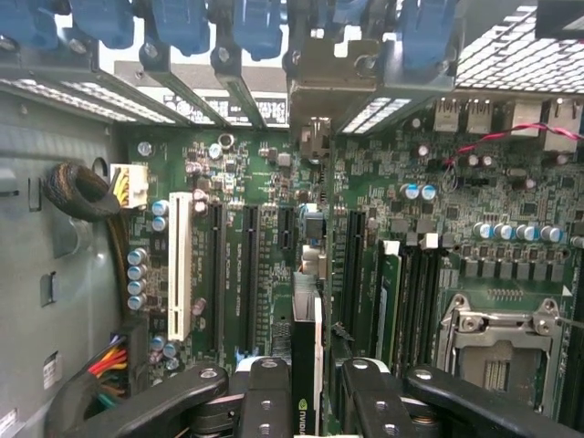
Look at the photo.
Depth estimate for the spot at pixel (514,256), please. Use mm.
216 mm
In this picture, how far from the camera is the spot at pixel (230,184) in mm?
213 mm
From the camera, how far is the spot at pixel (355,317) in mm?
217 mm
